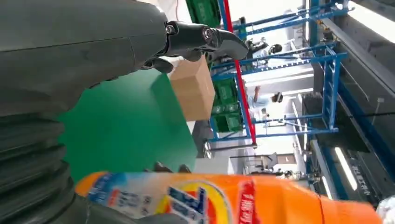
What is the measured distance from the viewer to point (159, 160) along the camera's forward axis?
598mm

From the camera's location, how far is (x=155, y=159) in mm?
579

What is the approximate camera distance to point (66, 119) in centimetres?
33.3
